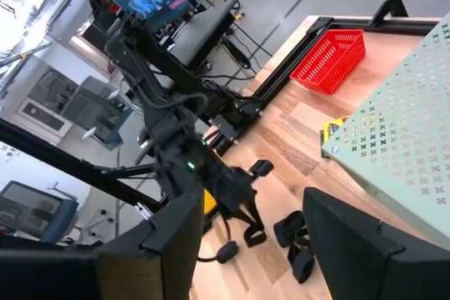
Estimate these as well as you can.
**Along the approach vector, what's the offset from the TCP to the perforated box at (412,145)? I need it in mm. Just the number.**
179

**Sideways move to line up with the perforated box at (412,145), please. I need it in mm.**
right: 188

